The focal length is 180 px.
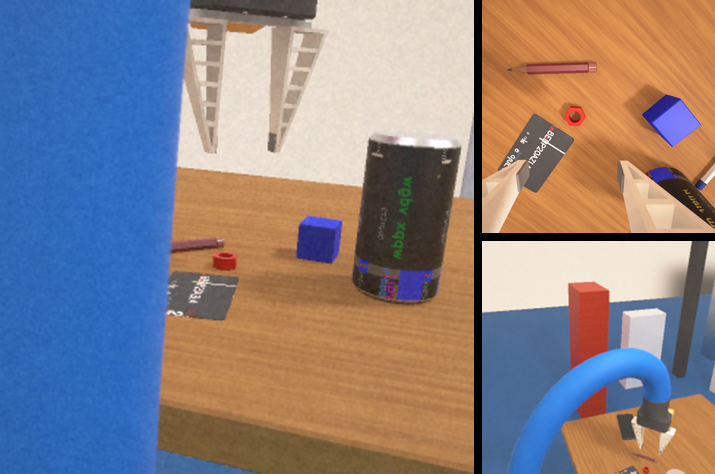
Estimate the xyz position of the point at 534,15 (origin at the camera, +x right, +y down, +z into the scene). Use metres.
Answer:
(-0.062, -0.097, 0.170)

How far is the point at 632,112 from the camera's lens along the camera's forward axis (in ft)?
0.65

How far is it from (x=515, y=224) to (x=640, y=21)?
11.06 inches

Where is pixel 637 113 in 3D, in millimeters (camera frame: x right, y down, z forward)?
(43, -3, 199)

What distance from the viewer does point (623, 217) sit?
232 mm

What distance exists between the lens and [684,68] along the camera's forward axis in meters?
0.19

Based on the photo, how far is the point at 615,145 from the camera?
207 millimetres

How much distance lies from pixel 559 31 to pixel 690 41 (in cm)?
13.0

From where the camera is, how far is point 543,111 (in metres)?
0.19

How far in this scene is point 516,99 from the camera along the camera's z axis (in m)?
0.19

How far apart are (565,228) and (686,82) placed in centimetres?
23.0

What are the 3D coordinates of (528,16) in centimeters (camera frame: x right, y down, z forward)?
(-6.7, -9.6, 17.0)

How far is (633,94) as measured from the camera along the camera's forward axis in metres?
0.19

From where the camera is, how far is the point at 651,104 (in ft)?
0.65

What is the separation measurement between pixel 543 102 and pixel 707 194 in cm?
22.7

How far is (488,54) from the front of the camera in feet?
0.58
